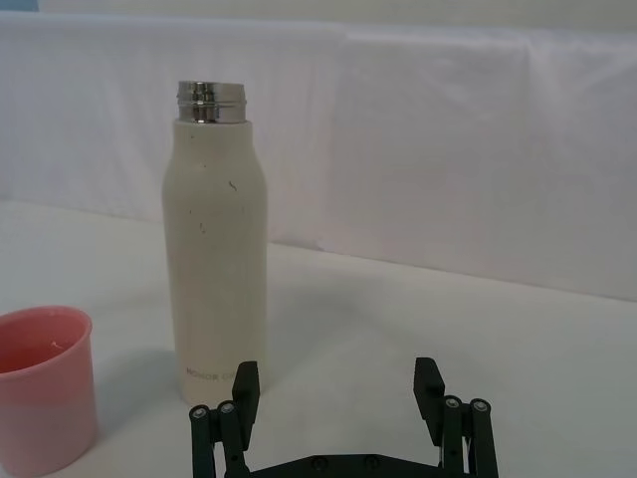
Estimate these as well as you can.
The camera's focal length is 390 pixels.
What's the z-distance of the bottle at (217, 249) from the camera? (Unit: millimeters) About 250 mm.
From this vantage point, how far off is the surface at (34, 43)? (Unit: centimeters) Roughly 58.8 cm from the viewpoint.
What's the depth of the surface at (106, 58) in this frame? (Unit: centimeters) That's 56.9 cm.
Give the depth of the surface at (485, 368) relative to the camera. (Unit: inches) 14.2 in or so.
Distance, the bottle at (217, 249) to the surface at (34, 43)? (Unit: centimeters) Just about 58.6 cm.
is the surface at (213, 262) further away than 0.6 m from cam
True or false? False.
